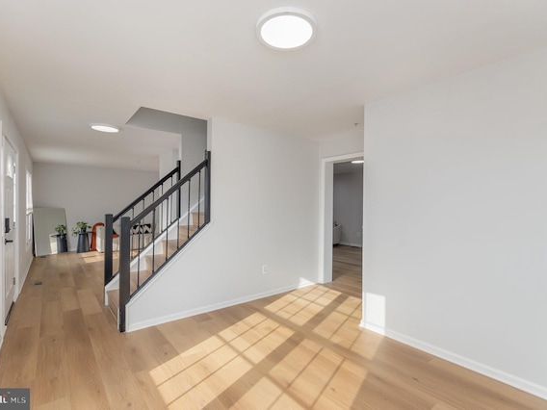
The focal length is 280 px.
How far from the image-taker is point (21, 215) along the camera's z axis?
13.9 ft

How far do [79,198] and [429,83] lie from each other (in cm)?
912

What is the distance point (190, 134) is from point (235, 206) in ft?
5.04

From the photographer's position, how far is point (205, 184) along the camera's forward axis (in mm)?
3443

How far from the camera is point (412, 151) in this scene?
8.50ft

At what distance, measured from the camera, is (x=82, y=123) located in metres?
3.76

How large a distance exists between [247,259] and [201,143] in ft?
6.61

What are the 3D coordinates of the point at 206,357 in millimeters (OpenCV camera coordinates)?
(-571, 1302, 2351)

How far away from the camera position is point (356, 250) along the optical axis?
26.5 feet

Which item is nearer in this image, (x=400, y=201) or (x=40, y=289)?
(x=400, y=201)

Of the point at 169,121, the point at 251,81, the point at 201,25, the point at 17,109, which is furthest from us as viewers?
the point at 169,121

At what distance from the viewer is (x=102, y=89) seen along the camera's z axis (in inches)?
103

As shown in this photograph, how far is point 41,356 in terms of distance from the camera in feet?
7.62

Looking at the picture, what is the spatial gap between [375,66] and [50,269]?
6.69 metres

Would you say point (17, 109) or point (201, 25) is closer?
point (201, 25)

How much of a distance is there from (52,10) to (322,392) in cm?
290

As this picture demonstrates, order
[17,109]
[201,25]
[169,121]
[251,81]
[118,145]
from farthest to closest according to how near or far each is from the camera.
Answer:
[118,145]
[169,121]
[17,109]
[251,81]
[201,25]

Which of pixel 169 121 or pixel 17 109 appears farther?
pixel 169 121

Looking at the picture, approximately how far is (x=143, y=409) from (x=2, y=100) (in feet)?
10.1

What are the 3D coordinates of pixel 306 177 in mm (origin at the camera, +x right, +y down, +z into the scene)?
(534, -441, 4449)

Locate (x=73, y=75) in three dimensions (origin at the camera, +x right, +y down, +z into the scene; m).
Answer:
(-1.69, -1.10, 2.33)

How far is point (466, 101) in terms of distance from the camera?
226 centimetres

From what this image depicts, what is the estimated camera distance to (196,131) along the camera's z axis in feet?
14.3
